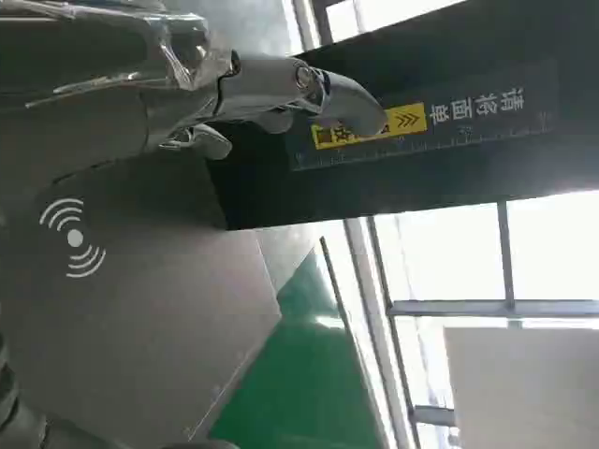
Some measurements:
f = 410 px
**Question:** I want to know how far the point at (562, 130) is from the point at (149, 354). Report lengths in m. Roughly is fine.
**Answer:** 0.35 metres

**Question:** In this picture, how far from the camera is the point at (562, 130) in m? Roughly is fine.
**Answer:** The camera is 0.29 metres from the point at (562, 130).

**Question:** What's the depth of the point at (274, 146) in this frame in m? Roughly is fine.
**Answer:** Depth: 0.38 metres.

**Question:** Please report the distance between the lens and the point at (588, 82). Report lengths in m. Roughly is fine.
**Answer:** 0.27 metres or so.

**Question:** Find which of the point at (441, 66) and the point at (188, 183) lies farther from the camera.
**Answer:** It's the point at (188, 183).

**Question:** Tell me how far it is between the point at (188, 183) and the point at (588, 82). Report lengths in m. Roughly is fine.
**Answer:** My estimate is 0.32 metres.

